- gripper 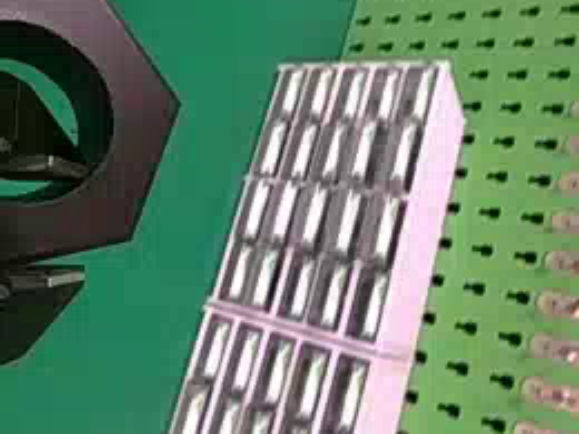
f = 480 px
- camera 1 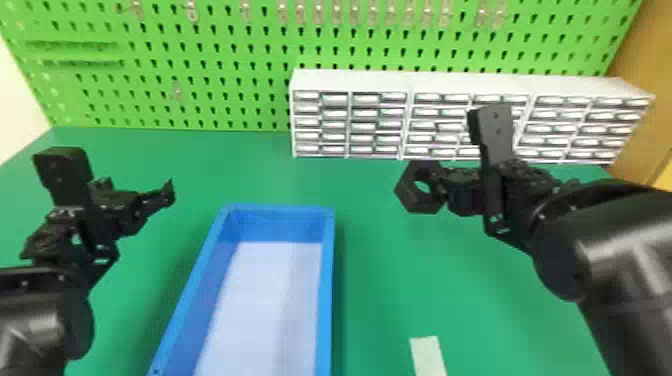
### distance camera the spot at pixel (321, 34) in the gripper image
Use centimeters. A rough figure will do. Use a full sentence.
The spot at pixel (321, 34) in the gripper image appears at a camera distance of 74 centimeters.

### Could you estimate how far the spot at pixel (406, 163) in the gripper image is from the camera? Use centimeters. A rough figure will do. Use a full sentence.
The distance from the camera to the spot at pixel (406, 163) in the gripper image is 51 centimeters.

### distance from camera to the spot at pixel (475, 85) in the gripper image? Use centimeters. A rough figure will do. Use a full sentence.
The camera sees the spot at pixel (475, 85) in the gripper image at a depth of 68 centimeters.

